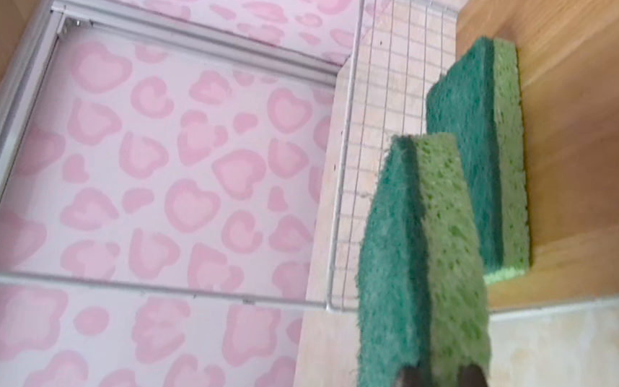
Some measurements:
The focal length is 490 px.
In camera coordinates, pixel 166,137 has a depth of 0.783 metres.
Measured from the camera, pixel 602,74 is 0.171 metres away.
The picture puts pixel 251,253 at a depth of 0.786 metres.
Measured from the camera, the farther of pixel 457,338 and pixel 262,103 is pixel 262,103.
Between pixel 68,163 and pixel 490,220, the one lying at greater depth is pixel 68,163.
